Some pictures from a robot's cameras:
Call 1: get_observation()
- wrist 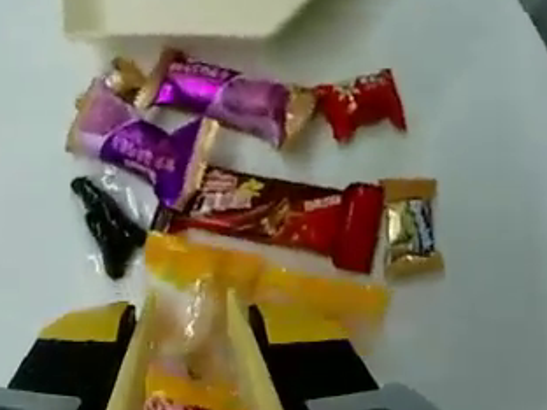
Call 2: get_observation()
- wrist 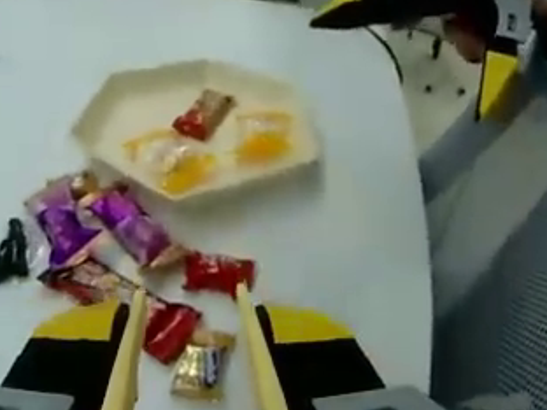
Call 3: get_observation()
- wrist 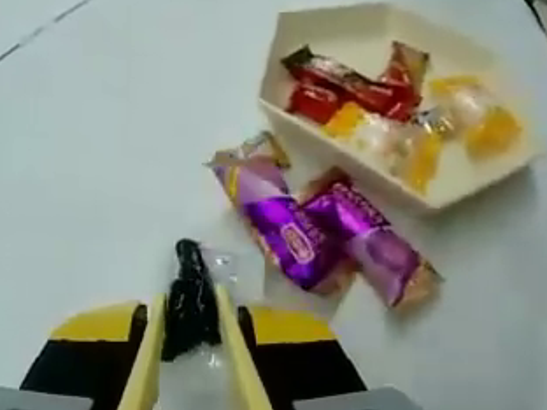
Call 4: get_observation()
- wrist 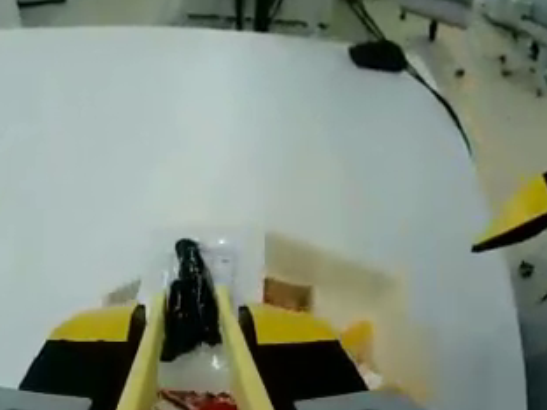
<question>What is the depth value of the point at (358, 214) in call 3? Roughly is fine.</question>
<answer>Approx. 18 centimeters.</answer>
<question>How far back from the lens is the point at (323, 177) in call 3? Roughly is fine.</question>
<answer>Approx. 20 centimeters.</answer>
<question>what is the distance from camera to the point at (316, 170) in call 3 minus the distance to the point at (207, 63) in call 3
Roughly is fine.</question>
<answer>Approx. -6 centimeters.</answer>
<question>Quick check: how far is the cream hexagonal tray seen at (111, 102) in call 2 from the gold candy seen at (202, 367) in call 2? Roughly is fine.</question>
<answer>Approx. 27 centimeters.</answer>
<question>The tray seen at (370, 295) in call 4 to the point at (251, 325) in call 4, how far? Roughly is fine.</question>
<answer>Approx. 18 centimeters.</answer>
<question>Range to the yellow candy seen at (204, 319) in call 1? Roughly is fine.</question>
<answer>Approx. 14 centimeters.</answer>
